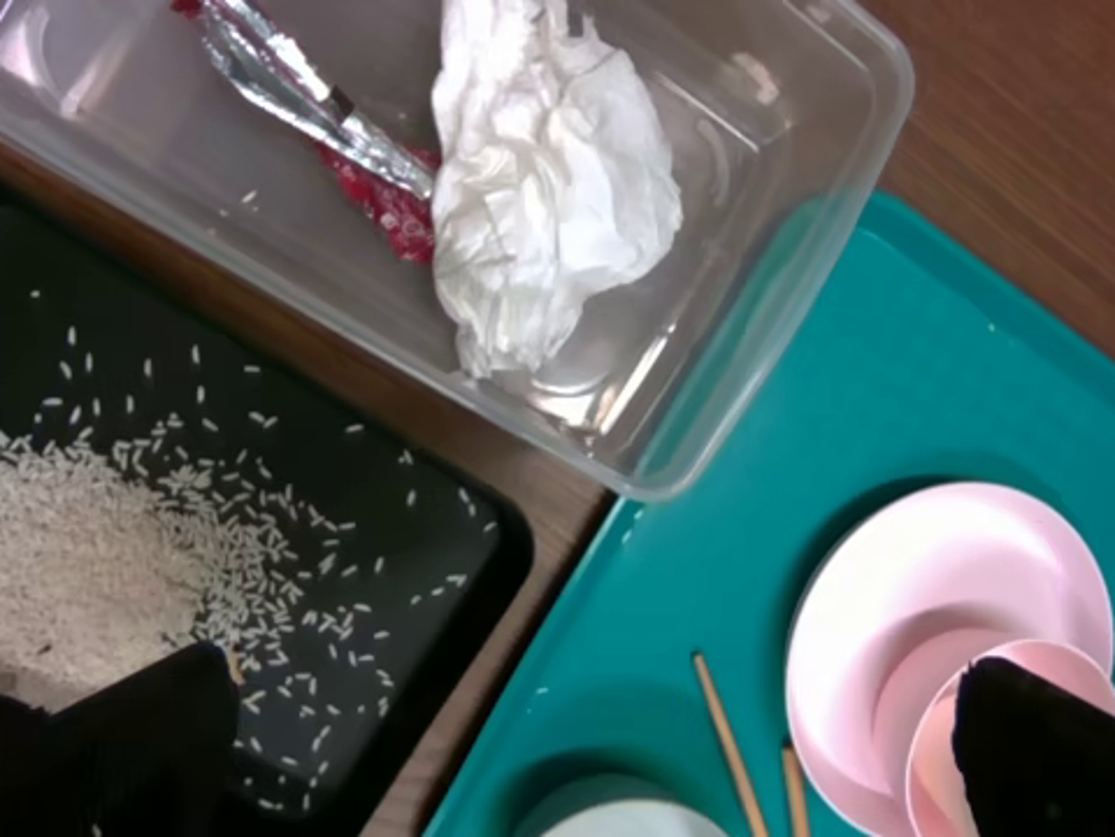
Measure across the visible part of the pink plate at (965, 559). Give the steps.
Physical span ≈ 18.2 cm
Opposite edges: (796, 748), (1070, 529)
Span in pixels = √((1070 − 796)² + (748 − 529)²) = 351 px
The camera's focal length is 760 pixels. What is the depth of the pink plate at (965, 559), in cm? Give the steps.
Depth = focal length × physical span / span in pixels = 760 × 18.2 / 351 = 39.4 cm
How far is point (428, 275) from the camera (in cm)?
32.8
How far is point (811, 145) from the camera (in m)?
0.331
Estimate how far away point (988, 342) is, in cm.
39.3
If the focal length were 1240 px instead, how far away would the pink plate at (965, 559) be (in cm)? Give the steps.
Depth = focal length × physical span / span in pixels = 1240 × 18.2 / 351 = 64.3 cm
